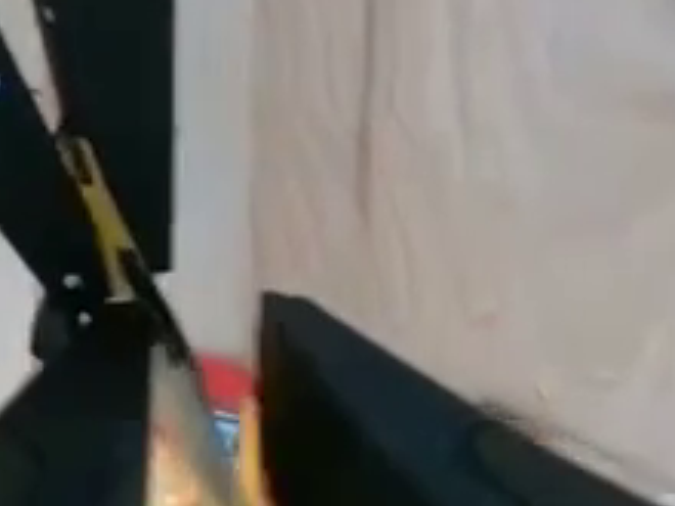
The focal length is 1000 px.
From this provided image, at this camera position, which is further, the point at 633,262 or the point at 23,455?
the point at 633,262

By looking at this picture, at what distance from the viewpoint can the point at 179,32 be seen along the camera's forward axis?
0.22 metres

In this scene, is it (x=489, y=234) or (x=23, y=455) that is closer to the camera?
(x=23, y=455)

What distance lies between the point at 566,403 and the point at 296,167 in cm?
7.5

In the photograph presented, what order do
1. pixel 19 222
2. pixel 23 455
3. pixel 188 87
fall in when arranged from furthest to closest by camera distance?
pixel 188 87
pixel 19 222
pixel 23 455

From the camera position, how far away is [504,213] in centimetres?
23.1

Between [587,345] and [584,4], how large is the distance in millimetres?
75

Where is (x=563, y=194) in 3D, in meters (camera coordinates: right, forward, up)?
(0.047, 0.233, 0.013)

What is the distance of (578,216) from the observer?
0.23m

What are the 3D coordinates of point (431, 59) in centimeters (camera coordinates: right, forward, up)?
(2.0, 23.0, 4.3)

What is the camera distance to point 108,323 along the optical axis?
95mm

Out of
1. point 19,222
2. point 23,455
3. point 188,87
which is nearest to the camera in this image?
point 23,455

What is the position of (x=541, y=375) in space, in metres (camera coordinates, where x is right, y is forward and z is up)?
(0.041, 0.231, -0.025)

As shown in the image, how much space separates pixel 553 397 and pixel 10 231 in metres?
0.16

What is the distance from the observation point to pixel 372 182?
8.93 inches

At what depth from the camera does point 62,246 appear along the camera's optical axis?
93 mm

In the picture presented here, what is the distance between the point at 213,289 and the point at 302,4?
0.221ft

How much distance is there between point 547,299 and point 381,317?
0.04 metres

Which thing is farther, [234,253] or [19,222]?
[234,253]

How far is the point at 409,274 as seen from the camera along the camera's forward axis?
0.746 feet

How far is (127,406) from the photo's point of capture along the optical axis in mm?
78

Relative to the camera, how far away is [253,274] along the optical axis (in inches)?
8.73
